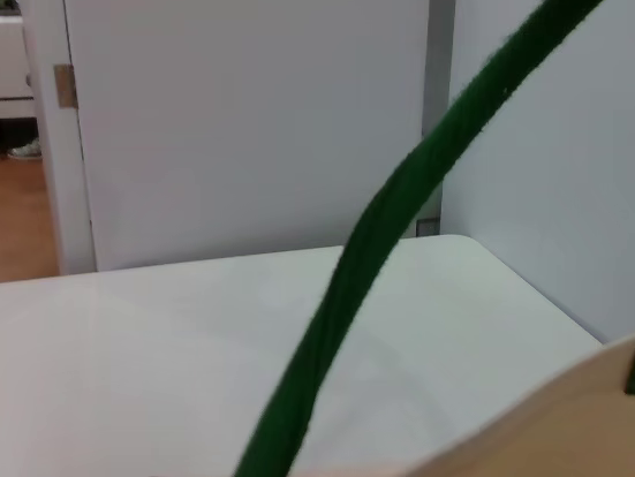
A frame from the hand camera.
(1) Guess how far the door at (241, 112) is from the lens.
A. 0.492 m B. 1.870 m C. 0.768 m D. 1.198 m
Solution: C
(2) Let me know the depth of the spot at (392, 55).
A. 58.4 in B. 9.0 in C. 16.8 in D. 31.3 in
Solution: D
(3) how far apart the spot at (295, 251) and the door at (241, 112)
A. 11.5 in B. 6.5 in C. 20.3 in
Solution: B
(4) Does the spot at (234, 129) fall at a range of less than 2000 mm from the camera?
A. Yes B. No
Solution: A
